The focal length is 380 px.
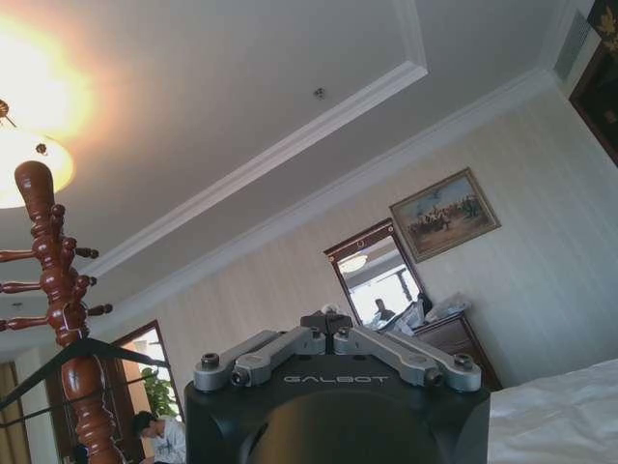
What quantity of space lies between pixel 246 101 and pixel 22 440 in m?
4.66

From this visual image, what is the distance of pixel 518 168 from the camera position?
10.899ft

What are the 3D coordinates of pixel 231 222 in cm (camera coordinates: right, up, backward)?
(-74.1, 12.5, -385.3)

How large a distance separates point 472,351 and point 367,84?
2.15 metres

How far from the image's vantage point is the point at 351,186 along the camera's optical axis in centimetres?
391.4

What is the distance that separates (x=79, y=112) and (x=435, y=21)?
212.6 cm

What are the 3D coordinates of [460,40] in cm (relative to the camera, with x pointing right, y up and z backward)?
(105.7, 132.3, -254.2)

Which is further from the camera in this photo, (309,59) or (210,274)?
(210,274)

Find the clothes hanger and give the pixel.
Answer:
(58,360)

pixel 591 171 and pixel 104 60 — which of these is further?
pixel 591 171

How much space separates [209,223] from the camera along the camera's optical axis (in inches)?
144.45

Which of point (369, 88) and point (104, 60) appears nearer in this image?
point (104, 60)

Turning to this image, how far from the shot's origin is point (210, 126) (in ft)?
8.36

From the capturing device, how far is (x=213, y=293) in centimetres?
442.1

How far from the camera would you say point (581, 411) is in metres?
1.04

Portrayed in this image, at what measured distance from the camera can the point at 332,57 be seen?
2.40 meters

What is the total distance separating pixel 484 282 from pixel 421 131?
1.51 metres

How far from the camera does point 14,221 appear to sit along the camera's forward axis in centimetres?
265.9
